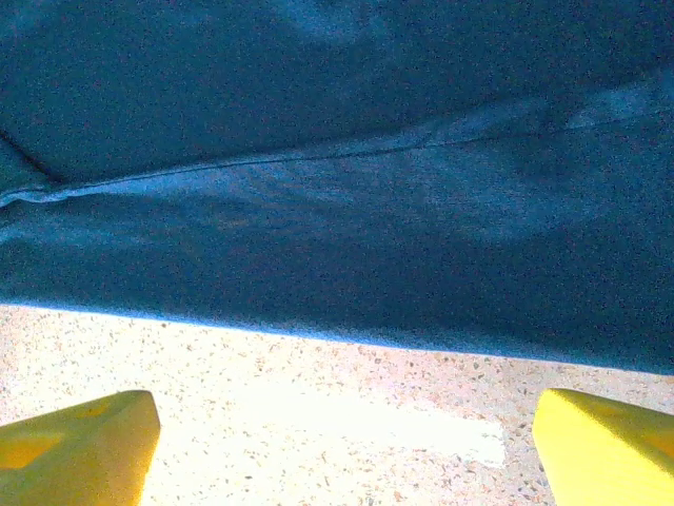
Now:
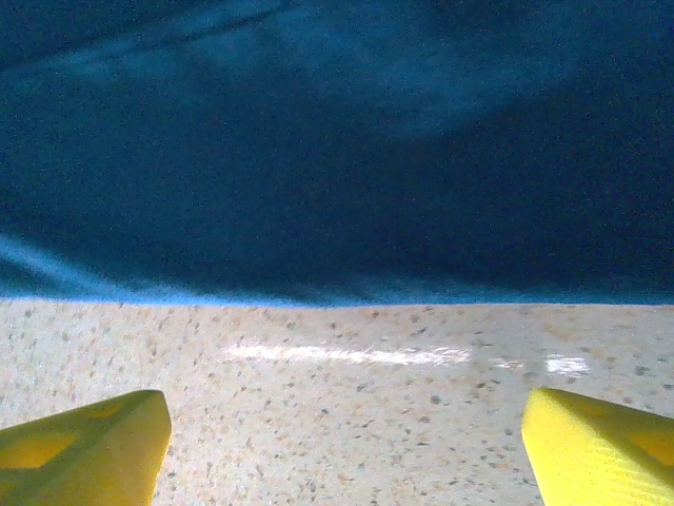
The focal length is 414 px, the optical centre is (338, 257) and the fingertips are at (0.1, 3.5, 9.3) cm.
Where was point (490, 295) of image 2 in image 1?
[539, 353]
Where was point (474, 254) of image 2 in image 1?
[530, 322]
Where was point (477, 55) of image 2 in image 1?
[541, 192]
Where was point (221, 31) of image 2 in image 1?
[369, 155]
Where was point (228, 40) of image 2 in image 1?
[372, 161]
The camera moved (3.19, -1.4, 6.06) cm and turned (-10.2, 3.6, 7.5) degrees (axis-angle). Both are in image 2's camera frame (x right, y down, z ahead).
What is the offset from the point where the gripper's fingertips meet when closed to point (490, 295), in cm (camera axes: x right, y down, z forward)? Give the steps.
Match in image 1: (539, 353)
Lens distortion: small
Without the rotation = (539, 353) rotated by (10.2, -3.6, -7.5) degrees = (510, 252)
Disparity in y = 252 - 295 = -43 px
Pixels from centre = 252 - 257 = -5 px
Depth = (focal length × move down - pixels from centre × move ahead) / disparity = (414 × (-1.4) - (-5) × 6.06) / (-43) = (-579.6 - (-30.3)) / (-43) = -549.3 / (-43) = 12.8 cm
Right of the camera = (x - centre x) × depth / focal length = (490 - 338) × 12.8 / 414 = 4.7 cm
Down from the camera = (y - centre y) × depth / focal length = (295 - 257) × 12.8 / 414 = 1.2 cm
From the fingertips = (right, down, depth) - fingertips = (4.7, 1.2, 12.8) - (0.1, 3.5, 9.3) = (4.6, -2.3, 3.5) cm
Between the fingers? no
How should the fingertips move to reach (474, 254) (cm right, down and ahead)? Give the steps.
Match in image 1: (530, 322)
Lens distortion: small
Without the rotation = (530, 322) rotated by (10.2, -3.6, -7.5) degrees = (500, 224)
Disparity in y = 224 - 254 = -30 px
Pixels from centre = 224 - 257 = -33 px
Depth = (focal length × move down - pixels from centre × move ahead) / disparity = (414 × (-1.4) - (-33) × 6.06) / (-30) = (-579.6 - (-199.98)) / (-30) = -379.62 / (-30) = 12.7 cm
Right of the camera = (x - centre x) × depth / focal length = (474 - 338) × 12.7 / 414 = 4.2 cm
Down from the camera = (y - centre y) × depth / focal length = (254 - 257) × 12.7 / 414 = -0.1 cm
From the fingertips = (right, down, depth) - fingertips = (4.2, -0.1, 12.7) - (0.1, 3.5, 9.3) = (4.1, -3.6, 3.4) cm
Between the fingers? no
